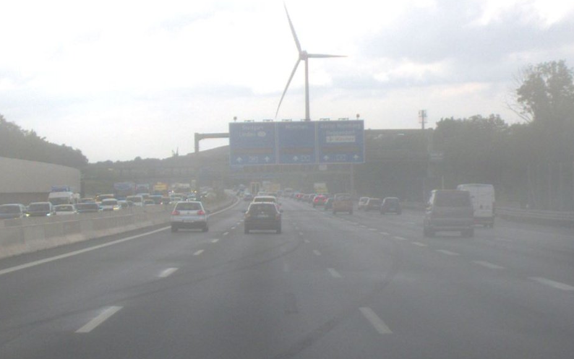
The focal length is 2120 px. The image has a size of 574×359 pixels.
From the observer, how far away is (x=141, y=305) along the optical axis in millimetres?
30033

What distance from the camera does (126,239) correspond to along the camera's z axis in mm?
76665

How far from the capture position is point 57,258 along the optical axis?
2074 inches

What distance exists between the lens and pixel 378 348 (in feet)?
72.1

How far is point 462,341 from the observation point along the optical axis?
2308cm

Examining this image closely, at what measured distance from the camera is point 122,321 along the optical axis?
1045 inches

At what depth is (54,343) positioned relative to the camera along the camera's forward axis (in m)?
22.5

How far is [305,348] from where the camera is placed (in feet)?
71.2

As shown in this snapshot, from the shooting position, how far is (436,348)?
71.8 ft
